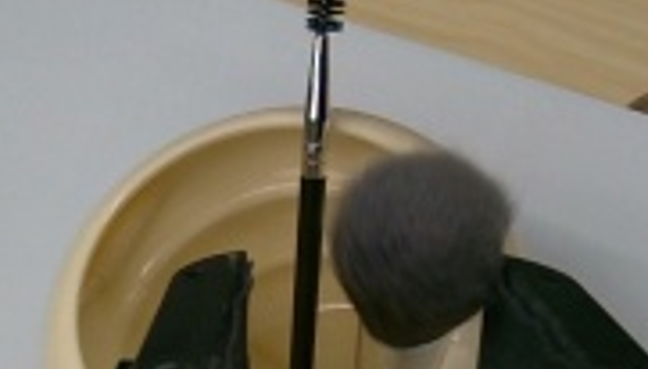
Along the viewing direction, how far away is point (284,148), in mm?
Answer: 185 millimeters
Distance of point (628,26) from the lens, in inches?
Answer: 13.1 inches
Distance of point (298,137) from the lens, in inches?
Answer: 7.2 inches
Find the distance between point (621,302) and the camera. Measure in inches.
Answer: 9.4 inches
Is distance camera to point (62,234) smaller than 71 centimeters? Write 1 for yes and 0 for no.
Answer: 1
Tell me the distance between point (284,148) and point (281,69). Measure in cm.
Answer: 14.0 centimeters
